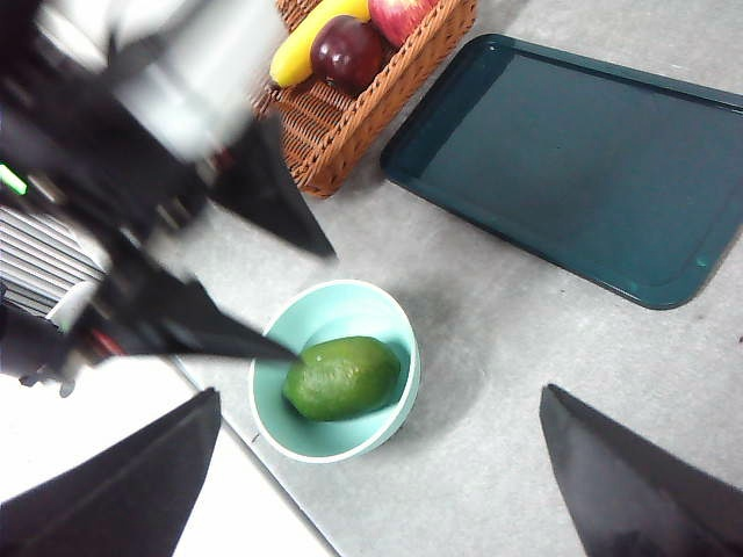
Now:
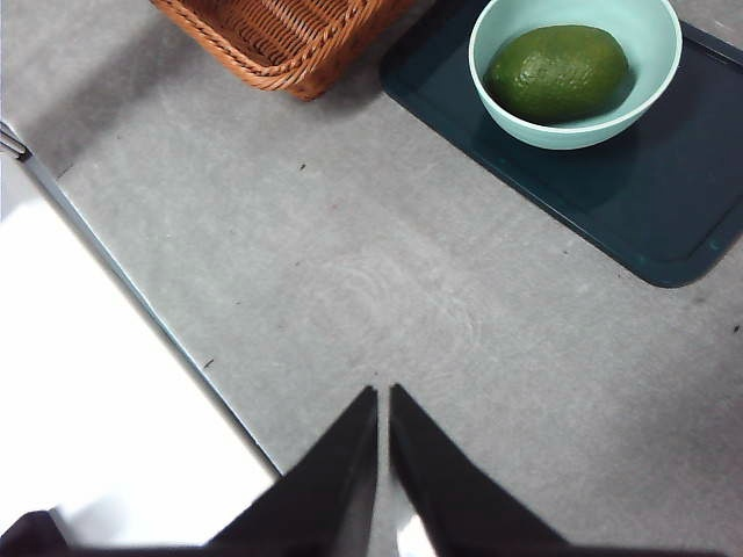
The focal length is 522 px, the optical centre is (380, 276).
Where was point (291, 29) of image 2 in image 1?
[307, 143]
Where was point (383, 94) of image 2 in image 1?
[386, 181]
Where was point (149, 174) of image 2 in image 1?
[201, 280]
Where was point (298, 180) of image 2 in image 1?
[322, 264]
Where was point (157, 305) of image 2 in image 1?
hidden
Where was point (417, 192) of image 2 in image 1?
[422, 258]
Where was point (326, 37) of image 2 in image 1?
[326, 144]
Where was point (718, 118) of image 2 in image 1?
[688, 147]
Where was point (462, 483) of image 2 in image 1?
on the gripper
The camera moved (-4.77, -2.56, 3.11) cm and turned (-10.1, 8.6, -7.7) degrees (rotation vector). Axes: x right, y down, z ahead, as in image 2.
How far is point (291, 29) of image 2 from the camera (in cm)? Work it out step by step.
Same point in image 1: (307, 143)
Lens distortion: small
Corrected for the turn = (307, 143) rotated by (10.1, -8.6, 7.7) degrees = (244, 18)
Shift in x = 244 - 291 = -47 px
Pixels from centre = 244 - 380 = -136 px
Depth = (focal length × move right - pixels from centre × move ahead) / shift = (522 × (-4.77) - (-136) × 3.11) / (-47) = (-2489.94 - (-422.96)) / (-47) = -2066.98 / (-47) = 44.0 cm
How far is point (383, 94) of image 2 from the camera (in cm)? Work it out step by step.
Same point in image 1: (386, 181)
Lens distortion: small
Corrected for the turn = (386, 181) rotated by (10.1, -8.6, 7.7) degrees = (325, 77)
Shift in x = 325 - 383 = -58 px
Pixels from centre = 325 - 380 = -55 px
Depth = (focal length × move right - pixels from centre × move ahead) / shift = (522 × (-4.77) - (-55) × 3.11) / (-58) = (-2489.94 - (-171.05)) / (-58) = -2318.89 / (-58) = 40.0 cm
